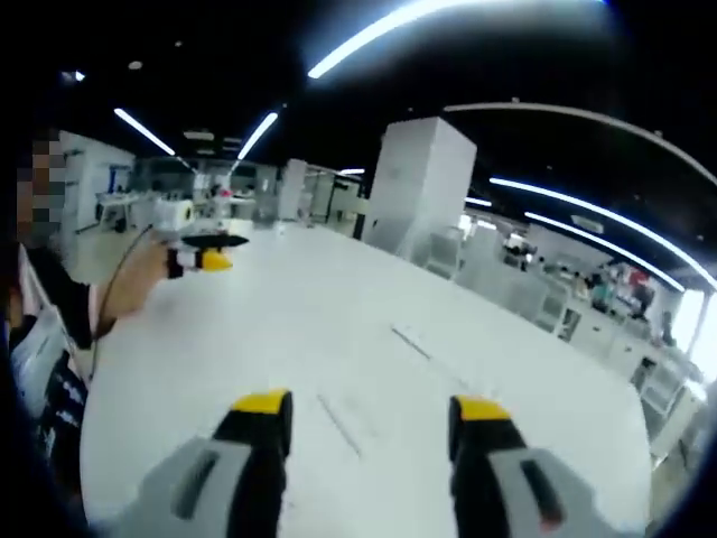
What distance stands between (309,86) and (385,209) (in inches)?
84.88

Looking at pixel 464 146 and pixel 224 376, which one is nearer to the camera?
pixel 224 376

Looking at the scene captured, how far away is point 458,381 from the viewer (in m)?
0.353

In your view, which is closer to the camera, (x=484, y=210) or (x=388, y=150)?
(x=388, y=150)

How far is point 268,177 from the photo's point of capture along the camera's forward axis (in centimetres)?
495.4

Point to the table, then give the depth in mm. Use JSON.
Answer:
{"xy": [280, 325], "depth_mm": 410}

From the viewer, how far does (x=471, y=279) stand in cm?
126.1

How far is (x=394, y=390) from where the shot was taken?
0.315m

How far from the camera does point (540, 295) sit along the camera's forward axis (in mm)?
872

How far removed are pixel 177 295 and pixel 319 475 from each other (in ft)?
1.537

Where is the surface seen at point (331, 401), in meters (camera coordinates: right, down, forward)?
(-0.046, 0.151, 0.272)

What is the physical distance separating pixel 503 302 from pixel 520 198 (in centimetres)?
466.0

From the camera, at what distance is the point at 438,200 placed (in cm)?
301.9

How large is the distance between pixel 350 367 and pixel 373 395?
6.4 cm

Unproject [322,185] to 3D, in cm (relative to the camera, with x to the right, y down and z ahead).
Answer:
(-106.3, -232.1, 517.7)

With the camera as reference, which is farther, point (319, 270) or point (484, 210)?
point (484, 210)

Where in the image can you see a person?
[50, 336]

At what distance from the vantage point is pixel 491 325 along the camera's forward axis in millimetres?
599

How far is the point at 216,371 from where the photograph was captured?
26.1 centimetres
